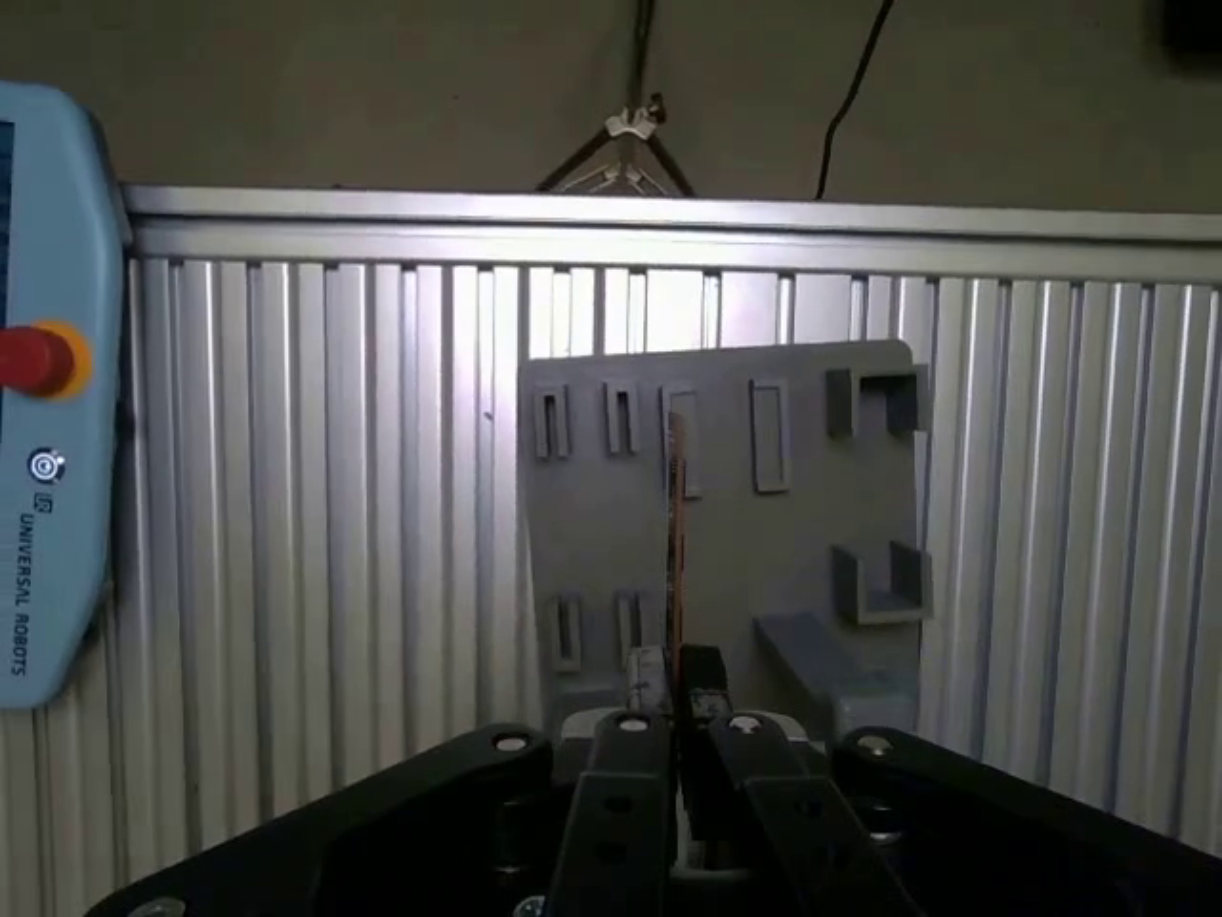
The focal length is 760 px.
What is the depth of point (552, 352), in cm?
39.5
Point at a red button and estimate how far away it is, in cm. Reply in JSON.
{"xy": [35, 358], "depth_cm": 32.9}
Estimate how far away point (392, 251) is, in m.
0.39
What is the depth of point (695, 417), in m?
0.39
